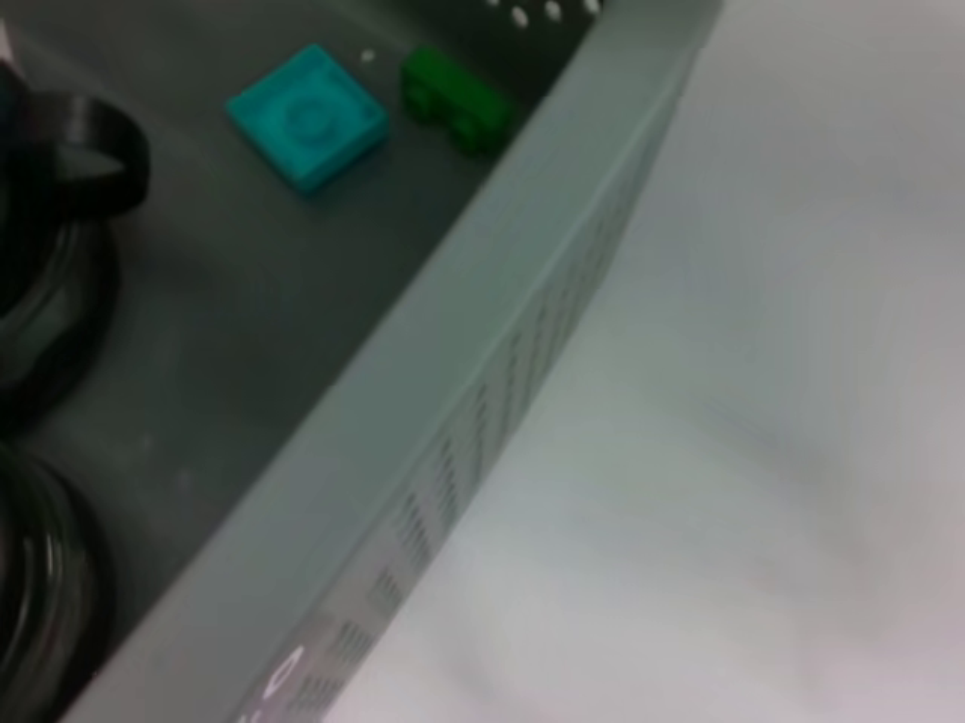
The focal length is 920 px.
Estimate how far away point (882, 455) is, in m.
0.238
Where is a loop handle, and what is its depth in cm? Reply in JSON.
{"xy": [100, 151], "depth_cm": 16.8}
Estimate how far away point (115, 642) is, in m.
0.216
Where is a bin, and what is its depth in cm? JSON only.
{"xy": [498, 256], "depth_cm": 8.5}
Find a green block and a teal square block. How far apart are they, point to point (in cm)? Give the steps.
Green block: pixel (454, 98), depth ≈ 25.3 cm
Teal square block: pixel (309, 115), depth ≈ 25.7 cm
Difference in the image plane ≈ 4.1 cm
Depth difference = 25.7 − 25.3 = 0.4 cm
Total distance = √(difference in the image plane² + depth difference²) = √(4.1² + 0.4²) = 4.1 cm
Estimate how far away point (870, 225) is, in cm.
25.9
